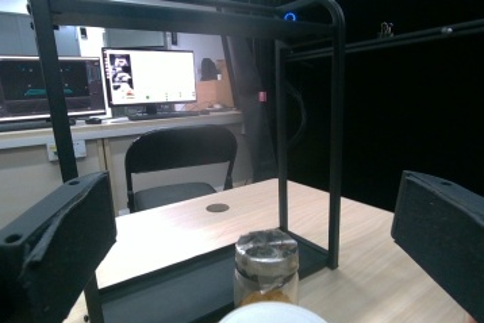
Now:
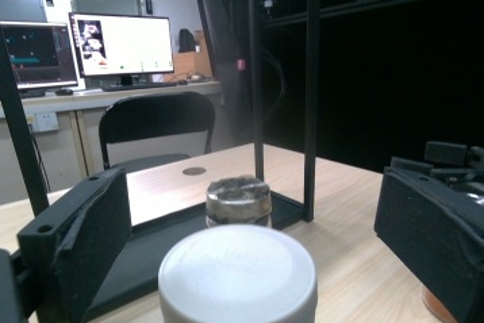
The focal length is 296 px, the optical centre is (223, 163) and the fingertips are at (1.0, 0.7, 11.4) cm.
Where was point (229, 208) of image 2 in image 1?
[258, 266]
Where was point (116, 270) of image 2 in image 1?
[144, 317]
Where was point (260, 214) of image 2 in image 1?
[288, 272]
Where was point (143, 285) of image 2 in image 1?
out of view
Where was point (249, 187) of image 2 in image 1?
[277, 243]
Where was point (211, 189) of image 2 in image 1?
[241, 243]
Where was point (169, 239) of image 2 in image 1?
[195, 284]
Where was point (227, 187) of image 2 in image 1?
[256, 242]
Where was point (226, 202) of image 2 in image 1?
[256, 259]
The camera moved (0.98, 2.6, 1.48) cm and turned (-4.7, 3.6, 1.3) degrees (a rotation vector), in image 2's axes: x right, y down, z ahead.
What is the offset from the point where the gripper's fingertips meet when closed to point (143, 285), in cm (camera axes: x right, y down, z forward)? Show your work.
Same point in image 1: out of view, so can't triangulate
Estimated depth ≈ 27.8 cm
Right of the camera = (x - centre x) × depth / focal length = (143 - 223) × 27.8 / 296 = -7.5 cm
Down from the camera = (y - centre y) × depth / focal length = (285 - 163) × 27.8 / 296 = 11.5 cm
From the fingertips = (right, down, depth) - fingertips = (-7.5, 11.5, 27.8) - (1.0, 0.7, 11.4) = (-8.5, 10.8, 16.4) cm
If I closed now, would that point be between the fingertips? no
